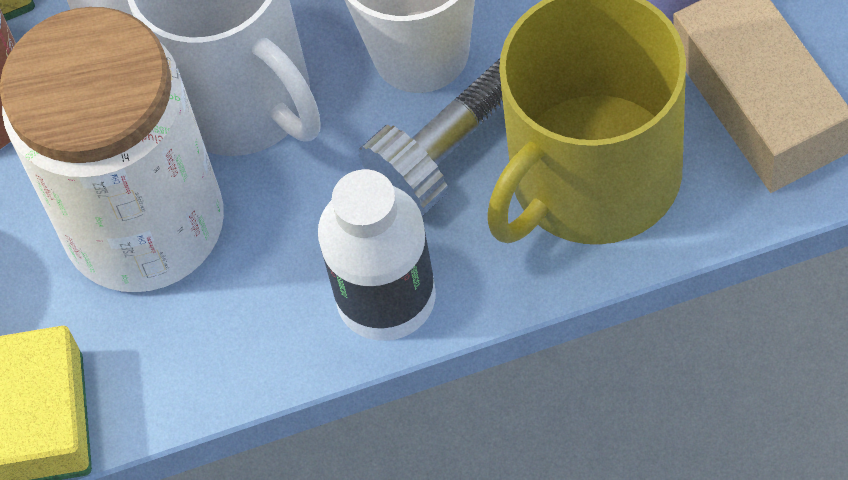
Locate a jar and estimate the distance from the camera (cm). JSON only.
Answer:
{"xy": [112, 148], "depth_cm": 105.1}

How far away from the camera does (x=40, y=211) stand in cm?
120.4

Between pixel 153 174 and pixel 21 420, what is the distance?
0.142 meters

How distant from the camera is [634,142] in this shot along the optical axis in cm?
108.1

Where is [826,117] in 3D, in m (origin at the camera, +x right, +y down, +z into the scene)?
(0.203, -0.062, 1.143)

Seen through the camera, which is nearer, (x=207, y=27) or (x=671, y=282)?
(x=671, y=282)

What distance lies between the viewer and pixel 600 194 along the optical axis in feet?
3.671

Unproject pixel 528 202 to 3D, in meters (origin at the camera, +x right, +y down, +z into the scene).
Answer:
(0.054, -0.019, 1.163)

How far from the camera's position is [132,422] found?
1.143 metres

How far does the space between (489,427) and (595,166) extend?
0.925m

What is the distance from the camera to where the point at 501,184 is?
109.2cm

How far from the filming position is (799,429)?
1.971 m

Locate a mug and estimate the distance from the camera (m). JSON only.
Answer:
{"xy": [237, 69], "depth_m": 1.137}

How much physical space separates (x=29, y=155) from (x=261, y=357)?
16.7cm

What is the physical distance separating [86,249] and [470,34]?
9.24 inches

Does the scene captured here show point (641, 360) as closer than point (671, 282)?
No

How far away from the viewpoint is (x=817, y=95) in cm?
114.9

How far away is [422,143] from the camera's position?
116.5 cm

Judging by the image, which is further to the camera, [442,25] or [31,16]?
[31,16]
